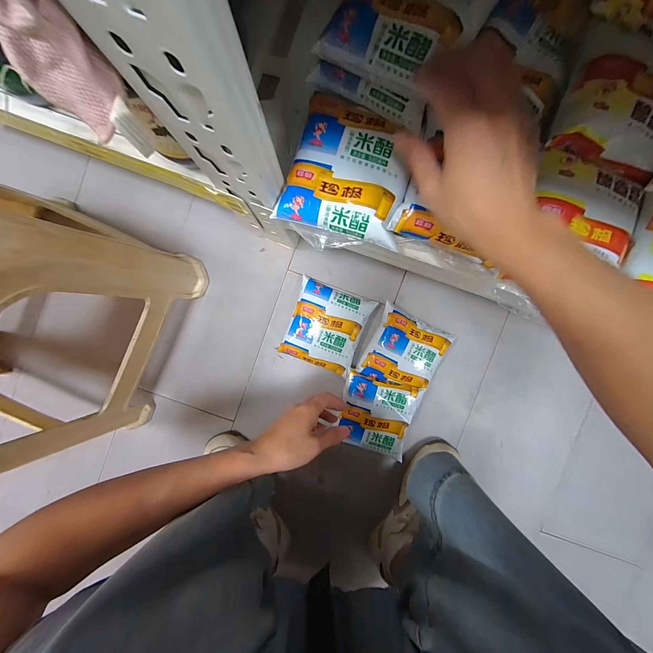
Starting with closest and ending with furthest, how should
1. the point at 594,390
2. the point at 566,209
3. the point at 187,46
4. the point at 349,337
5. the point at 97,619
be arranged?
the point at 187,46 < the point at 97,619 < the point at 594,390 < the point at 566,209 < the point at 349,337

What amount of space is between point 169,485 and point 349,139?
391mm

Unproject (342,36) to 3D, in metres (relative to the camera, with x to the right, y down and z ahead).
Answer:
(0.015, -0.267, 0.255)

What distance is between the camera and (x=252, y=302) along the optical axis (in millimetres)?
510

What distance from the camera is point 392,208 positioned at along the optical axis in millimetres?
295

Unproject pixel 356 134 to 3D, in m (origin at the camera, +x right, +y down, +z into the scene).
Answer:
(0.031, -0.198, 0.285)

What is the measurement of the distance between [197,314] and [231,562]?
0.38 m

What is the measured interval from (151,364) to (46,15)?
459 millimetres

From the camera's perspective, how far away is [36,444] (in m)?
0.32

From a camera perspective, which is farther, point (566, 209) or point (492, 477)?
point (492, 477)

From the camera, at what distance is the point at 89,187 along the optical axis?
1.660 ft

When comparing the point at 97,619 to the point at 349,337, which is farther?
the point at 349,337

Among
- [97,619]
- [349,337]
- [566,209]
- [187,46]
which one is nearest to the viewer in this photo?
[187,46]

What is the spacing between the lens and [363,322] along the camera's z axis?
1.572 ft

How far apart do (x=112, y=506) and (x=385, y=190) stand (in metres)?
0.40

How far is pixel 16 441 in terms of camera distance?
300 millimetres

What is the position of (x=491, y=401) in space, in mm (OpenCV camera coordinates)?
(305, 139, 511)

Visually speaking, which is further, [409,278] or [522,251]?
[409,278]

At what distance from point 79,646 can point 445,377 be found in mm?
511

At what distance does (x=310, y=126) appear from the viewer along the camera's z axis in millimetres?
295

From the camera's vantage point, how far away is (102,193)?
1.710 feet

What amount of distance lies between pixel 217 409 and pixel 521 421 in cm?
56.4

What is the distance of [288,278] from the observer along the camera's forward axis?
50.2 cm
